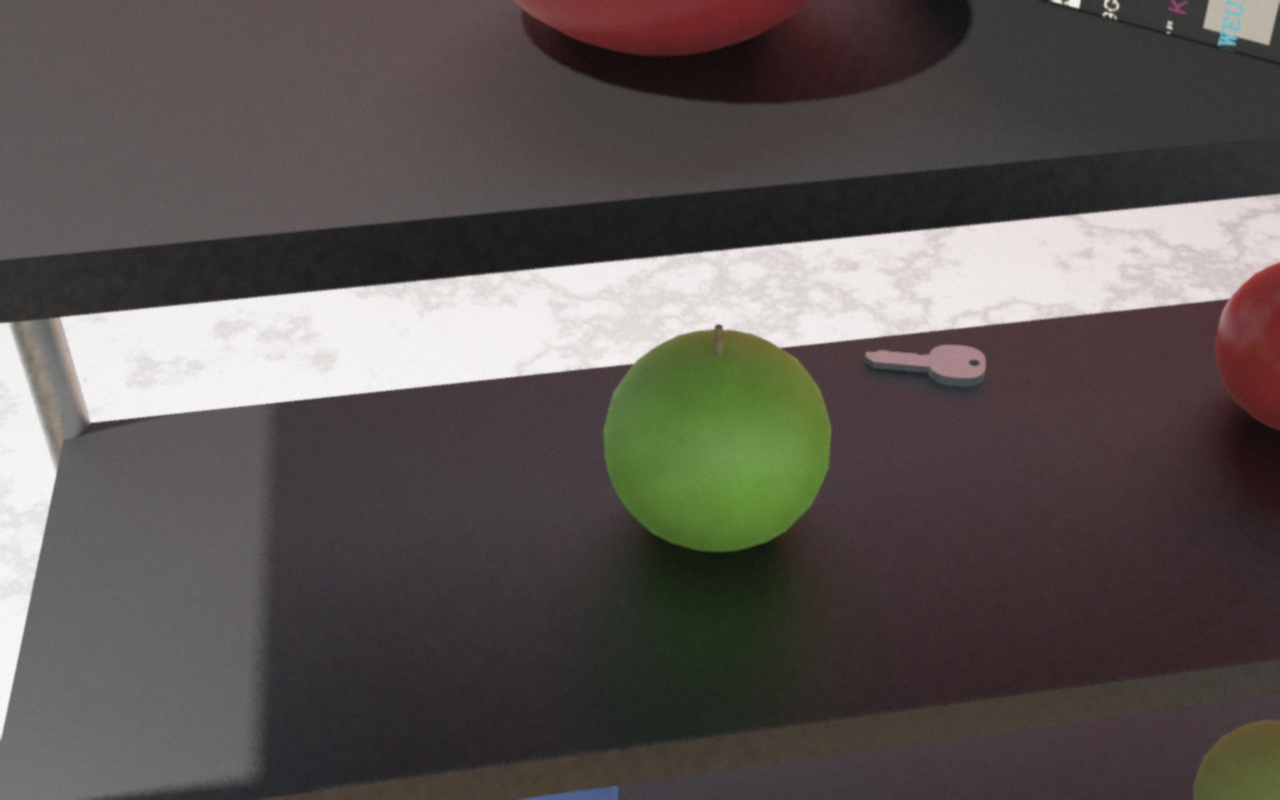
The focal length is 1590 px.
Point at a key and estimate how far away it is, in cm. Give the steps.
Position in the image: (936, 363)
Edges: (866, 357), (984, 368)
Span in pixels = √((984 − 866)² + (368 − 357)²) = 119 px
Physical span ≈ 4.1 cm
Distance from the camera = focal length × physical span / span in pixels = 1590 × 4.1 / 119 = 54.8 cm
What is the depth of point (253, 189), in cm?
33.3
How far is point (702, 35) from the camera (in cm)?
36.1
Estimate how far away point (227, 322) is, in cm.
230.1
